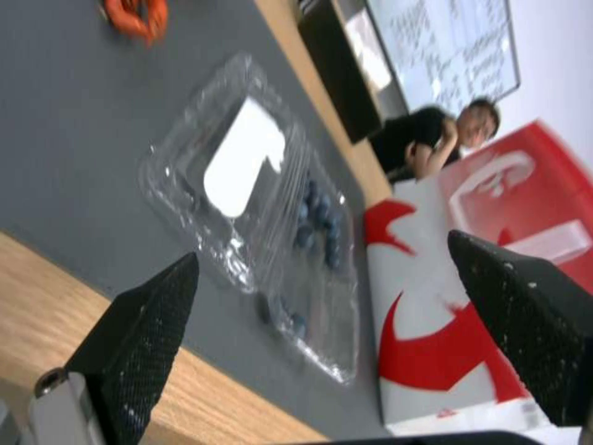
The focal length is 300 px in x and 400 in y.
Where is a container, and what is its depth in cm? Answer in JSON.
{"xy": [259, 216], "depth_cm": 27.8}
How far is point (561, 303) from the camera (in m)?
0.073
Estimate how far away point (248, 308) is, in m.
0.231
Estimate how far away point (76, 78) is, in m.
0.168
